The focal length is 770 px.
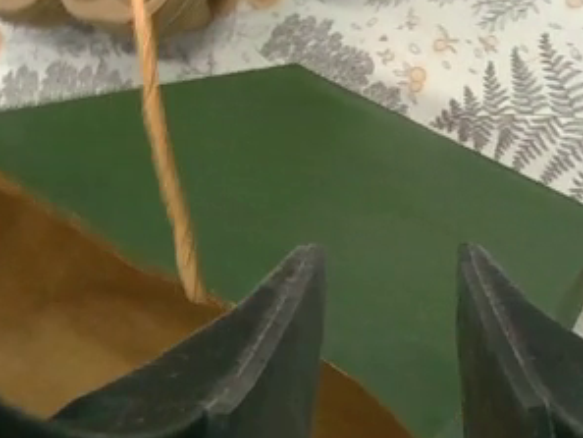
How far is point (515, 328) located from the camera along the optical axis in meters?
0.099

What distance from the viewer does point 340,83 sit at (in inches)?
20.40

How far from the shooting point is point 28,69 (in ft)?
2.197

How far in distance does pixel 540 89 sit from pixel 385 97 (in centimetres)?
10.3

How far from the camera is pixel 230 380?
0.086m

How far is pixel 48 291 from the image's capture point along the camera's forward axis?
318 millimetres

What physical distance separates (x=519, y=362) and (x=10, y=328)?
0.854 feet

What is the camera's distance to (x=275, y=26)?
0.549 metres

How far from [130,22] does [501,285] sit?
443 mm

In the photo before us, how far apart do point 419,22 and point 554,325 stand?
16.58 inches

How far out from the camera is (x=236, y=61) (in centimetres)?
56.2

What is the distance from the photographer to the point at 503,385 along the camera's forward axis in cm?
8.2

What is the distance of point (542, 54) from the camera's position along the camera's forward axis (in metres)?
0.448

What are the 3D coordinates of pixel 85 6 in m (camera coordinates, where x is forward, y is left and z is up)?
(0.540, 0.139, 0.146)

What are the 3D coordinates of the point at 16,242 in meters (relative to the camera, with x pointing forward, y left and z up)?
(0.309, 0.103, -0.008)

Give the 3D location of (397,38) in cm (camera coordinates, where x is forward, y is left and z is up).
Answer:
(50.0, -7.0, 11.9)
